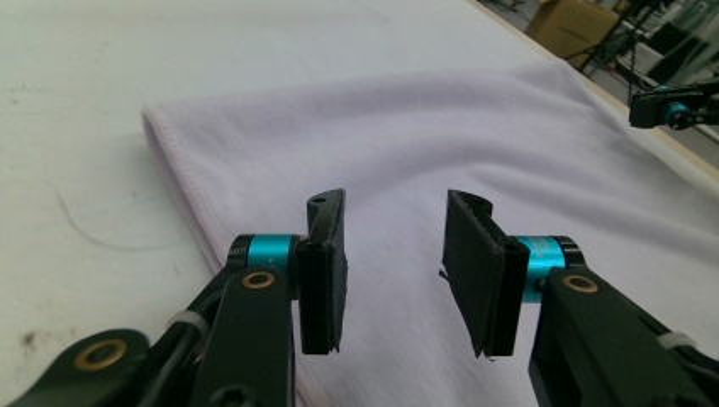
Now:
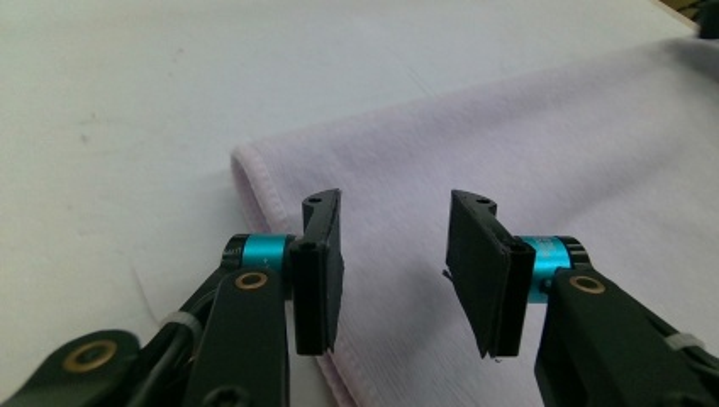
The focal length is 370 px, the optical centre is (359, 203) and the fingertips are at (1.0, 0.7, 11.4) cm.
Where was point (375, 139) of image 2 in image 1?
[262, 111]
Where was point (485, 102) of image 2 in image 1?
[360, 93]
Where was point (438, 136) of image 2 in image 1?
[317, 114]
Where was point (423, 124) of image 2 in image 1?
[305, 104]
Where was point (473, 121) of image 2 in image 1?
[348, 106]
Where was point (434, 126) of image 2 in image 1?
[315, 106]
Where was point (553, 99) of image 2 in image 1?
[420, 94]
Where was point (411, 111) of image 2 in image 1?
[296, 93]
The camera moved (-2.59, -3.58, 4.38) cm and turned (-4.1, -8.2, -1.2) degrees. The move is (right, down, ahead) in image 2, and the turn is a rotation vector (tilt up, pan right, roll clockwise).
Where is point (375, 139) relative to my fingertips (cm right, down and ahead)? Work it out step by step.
Match in image 1: (262, 111)
Lens distortion: small
With the camera's turn undone = (262, 111) rotated by (4.1, 8.2, 1.2) degrees = (318, 84)
Parallax in x = 318 - 375 = -57 px
Pixels from centre = 318 - 359 = -41 px
Depth = (focal length * move right - pixels from centre * move ahead) / parallax = (370 * (-2.59) - (-41) * 4.38) / (-57) = (-958.3 - (-179.58)) / (-57) = -778.72 / (-57) = 13.7 cm
Right of the camera = (x - centre x) * depth / focal length = (375 - 359) * 13.7 / 370 = 0.6 cm
Down from the camera = (y - centre y) * depth / focal length = (139 - 203) * 13.7 / 370 = -2.4 cm
From the fingertips = (right, down, depth) - fingertips = (0.6, -2.4, 13.7) - (1.0, 0.7, 11.4) = (-0.4, -3.1, 2.3) cm
Would the fingertips close on that exact spot? no
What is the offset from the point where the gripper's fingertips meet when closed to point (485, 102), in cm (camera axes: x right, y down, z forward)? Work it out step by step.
Match in image 1: (360, 93)
Lens distortion: small
With the camera's turn undone = (360, 93) rotated by (4.1, 8.2, 1.2) degrees = (417, 63)
Parallax in x = 417 - 485 = -68 px
Pixels from centre = 417 - 359 = 58 px
Depth = (focal length * move right - pixels from centre * move ahead) / parallax = (370 * (-2.59) - 58 * 4.38) / (-68) = (-958.3 - 254.04) / (-68) = -1212.34 / (-68) = 17.8 cm
Right of the camera = (x - centre x) * depth / focal length = (485 - 359) * 17.8 / 370 = 6.1 cm
Down from the camera = (y - centre y) * depth / focal length = (102 - 203) * 17.8 / 370 = -4.9 cm
From the fingertips = (right, down, depth) - fingertips = (6.1, -4.9, 17.8) - (1.0, 0.7, 11.4) = (5.1, -5.6, 6.4) cm
Would the fingertips close on that exact spot? no
